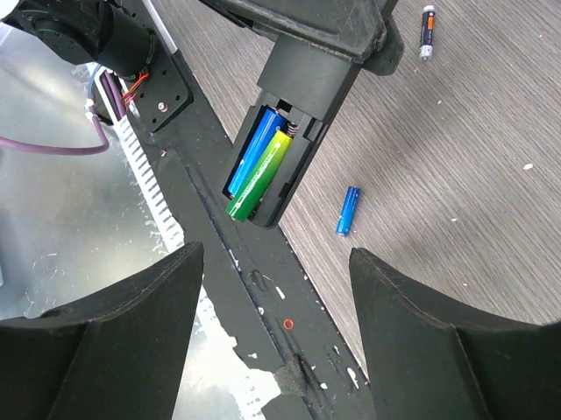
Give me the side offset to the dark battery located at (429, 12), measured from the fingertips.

Right 0.120 metres.

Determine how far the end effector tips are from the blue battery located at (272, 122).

0.055 metres.

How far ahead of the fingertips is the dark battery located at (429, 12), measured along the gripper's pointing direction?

0.212 metres.

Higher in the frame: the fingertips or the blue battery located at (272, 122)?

The blue battery located at (272, 122).

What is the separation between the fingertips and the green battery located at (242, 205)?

0.025 metres.

